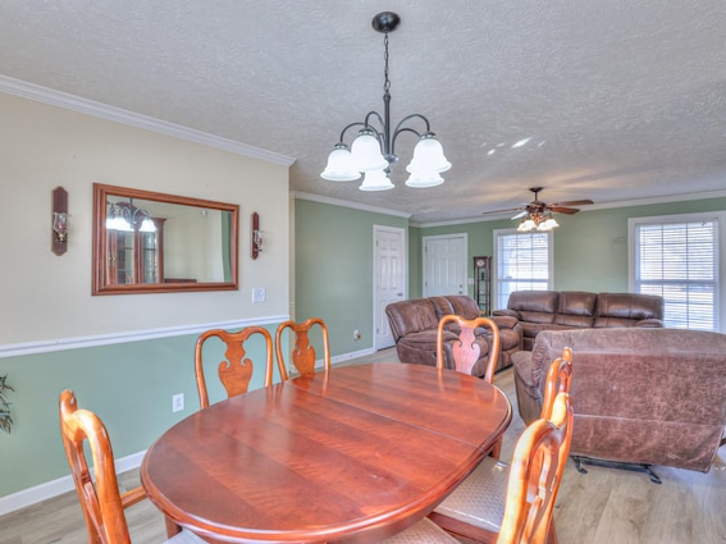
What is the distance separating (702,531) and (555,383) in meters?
1.50

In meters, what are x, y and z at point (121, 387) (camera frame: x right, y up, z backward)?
(-1.62, -0.77, -2.42)

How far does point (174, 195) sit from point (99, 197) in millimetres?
485

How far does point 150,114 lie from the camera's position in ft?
8.02

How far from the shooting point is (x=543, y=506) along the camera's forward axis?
2.67 ft

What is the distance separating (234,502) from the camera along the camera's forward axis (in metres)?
0.87

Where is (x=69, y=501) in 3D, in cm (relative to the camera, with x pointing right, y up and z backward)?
(-172, -134, -210)

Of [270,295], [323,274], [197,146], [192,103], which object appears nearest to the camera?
[192,103]

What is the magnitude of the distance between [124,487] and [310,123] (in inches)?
105

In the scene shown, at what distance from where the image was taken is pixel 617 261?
5784 millimetres

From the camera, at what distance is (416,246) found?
8.08 m

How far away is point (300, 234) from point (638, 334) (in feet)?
12.2

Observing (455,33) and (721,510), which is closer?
(455,33)

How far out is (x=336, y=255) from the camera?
17.6 feet

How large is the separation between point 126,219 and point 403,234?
4.86 m

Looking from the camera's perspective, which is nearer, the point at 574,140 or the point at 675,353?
the point at 675,353

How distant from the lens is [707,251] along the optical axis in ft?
16.8

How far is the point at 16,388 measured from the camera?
2.02 m

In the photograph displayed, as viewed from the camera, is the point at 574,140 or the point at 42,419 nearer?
the point at 42,419

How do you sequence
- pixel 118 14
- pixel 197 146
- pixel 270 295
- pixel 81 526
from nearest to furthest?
pixel 118 14 → pixel 81 526 → pixel 197 146 → pixel 270 295

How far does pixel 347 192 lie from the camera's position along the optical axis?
4.89m

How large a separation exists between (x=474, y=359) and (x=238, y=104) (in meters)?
2.17

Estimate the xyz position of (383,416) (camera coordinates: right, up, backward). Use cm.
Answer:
(8, -55, -141)
